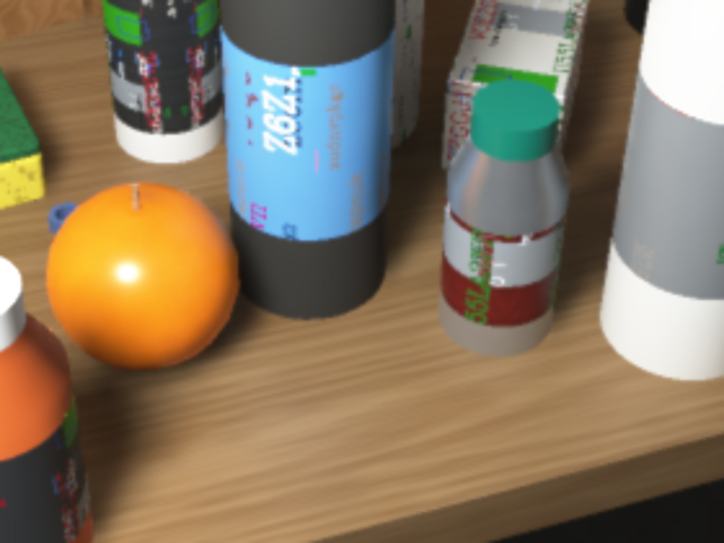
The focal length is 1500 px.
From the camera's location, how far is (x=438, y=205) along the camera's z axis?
0.62m

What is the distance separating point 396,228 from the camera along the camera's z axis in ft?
2.01

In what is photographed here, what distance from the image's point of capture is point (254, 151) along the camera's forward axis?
52.5 cm

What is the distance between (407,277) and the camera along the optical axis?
0.59m

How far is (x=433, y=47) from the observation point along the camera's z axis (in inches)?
28.01

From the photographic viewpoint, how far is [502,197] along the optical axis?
1.677ft

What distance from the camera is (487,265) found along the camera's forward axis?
530mm

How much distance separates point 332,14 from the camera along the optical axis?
0.48 meters
